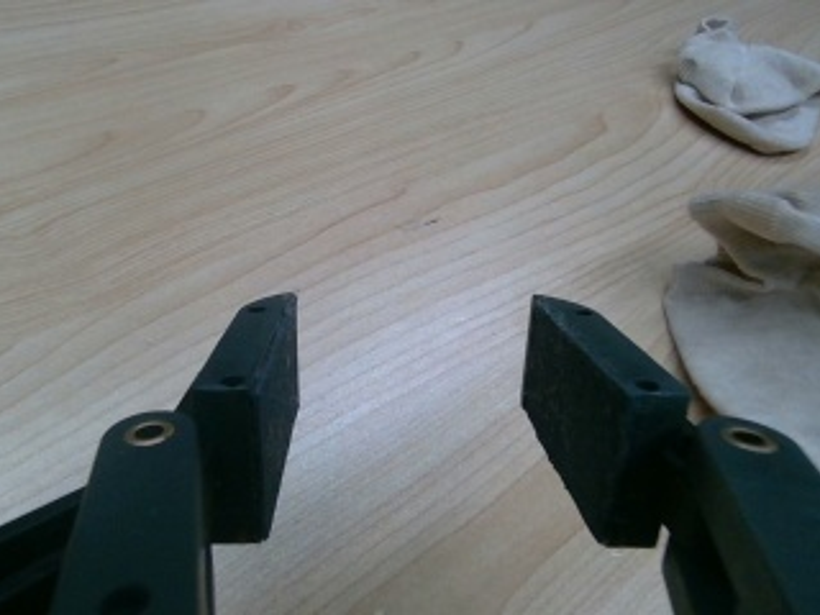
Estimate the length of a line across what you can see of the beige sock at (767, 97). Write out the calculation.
Real size: about 7.9 cm
Endpoints: (681, 56), (815, 120)
Size in the image = sqrt((815 - 681)^2 + (120 - 56)^2) = 148 px
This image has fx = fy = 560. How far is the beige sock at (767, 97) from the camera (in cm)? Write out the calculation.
Depth = focal length * real size / size in the image = 560 * 7.9 / 148 = 29.9 cm
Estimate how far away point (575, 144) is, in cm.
27.7
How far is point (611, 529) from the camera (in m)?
0.08
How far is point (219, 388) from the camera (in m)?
0.07
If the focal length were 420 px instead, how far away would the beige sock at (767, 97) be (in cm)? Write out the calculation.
Depth = focal length * real size / size in the image = 420 * 7.9 / 148 = 22.4 cm
